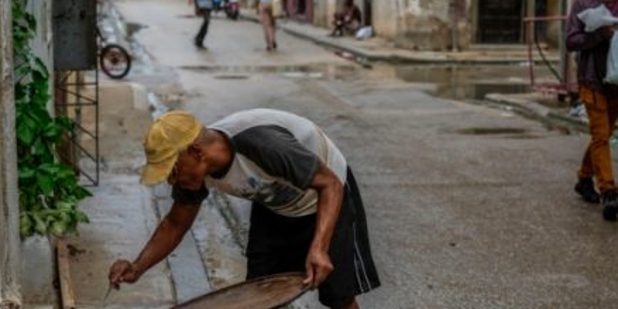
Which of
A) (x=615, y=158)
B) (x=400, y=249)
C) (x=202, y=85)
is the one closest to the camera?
(x=400, y=249)

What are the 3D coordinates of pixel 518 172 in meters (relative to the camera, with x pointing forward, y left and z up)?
(10.99, -1.76, -0.15)

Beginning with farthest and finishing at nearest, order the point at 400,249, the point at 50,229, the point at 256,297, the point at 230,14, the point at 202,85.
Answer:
the point at 230,14 → the point at 202,85 → the point at 400,249 → the point at 50,229 → the point at 256,297

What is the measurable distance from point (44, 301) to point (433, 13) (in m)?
21.1

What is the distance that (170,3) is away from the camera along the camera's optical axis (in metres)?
54.5

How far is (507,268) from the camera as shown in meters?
7.59

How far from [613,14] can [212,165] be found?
17.8ft

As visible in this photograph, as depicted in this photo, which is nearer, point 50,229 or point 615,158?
point 50,229

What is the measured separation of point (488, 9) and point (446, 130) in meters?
14.2

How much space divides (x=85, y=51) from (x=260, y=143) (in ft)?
14.3

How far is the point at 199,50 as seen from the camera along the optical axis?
27085mm

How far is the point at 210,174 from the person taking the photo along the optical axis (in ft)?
14.9

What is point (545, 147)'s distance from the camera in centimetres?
1249

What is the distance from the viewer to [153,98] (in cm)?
1779

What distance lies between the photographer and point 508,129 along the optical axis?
46.1 ft

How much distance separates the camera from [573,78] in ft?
52.6

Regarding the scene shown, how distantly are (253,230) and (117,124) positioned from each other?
29.6 ft

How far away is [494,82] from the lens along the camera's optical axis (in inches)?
808

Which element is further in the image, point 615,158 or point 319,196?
point 615,158

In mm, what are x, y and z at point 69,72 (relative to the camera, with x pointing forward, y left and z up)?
(10159, 1824, 624)

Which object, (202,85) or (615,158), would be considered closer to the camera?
(615,158)

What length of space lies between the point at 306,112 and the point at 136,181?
5639 mm

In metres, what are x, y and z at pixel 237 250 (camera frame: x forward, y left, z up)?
(8.37, 0.45, -0.61)
